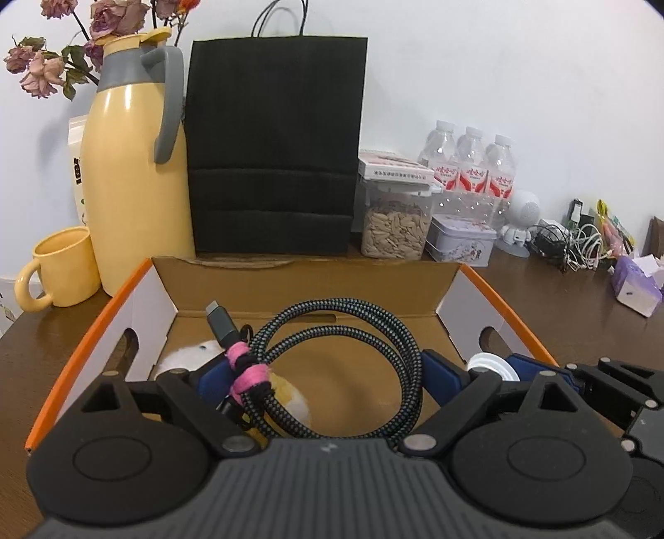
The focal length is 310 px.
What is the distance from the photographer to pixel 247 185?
1.371 ft

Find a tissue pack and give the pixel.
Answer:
(635,282)

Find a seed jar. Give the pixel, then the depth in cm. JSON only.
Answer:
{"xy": [394, 224], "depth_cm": 44.4}

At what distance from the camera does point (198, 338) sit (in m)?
0.280

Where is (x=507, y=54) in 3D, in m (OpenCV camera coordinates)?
(0.346, -0.436, 0.412)

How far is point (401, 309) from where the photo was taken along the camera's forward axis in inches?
13.14

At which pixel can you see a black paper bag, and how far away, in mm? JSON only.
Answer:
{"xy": [274, 145], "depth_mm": 396}

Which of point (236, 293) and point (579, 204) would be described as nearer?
point (236, 293)

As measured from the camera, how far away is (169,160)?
28.4 centimetres

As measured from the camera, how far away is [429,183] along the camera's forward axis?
15.38 inches

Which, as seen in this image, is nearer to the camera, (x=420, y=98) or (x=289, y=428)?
(x=289, y=428)

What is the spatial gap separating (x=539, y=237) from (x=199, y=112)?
0.675 metres

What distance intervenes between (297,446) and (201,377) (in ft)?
0.215

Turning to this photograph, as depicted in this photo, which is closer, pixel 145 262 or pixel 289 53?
pixel 145 262

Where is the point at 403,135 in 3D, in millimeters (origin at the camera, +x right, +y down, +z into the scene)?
(129, -251, 501)

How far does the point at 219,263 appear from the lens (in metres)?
0.285

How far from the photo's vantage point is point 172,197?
0.309m

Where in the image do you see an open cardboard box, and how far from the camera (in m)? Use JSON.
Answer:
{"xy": [307, 282], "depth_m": 0.306}

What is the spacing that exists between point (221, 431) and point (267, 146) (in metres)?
0.402

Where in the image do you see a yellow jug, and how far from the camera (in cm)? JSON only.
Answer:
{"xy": [133, 183], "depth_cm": 26.6}

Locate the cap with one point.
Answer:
(492, 365)

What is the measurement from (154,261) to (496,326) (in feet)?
1.076

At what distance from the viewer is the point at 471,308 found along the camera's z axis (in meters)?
0.284
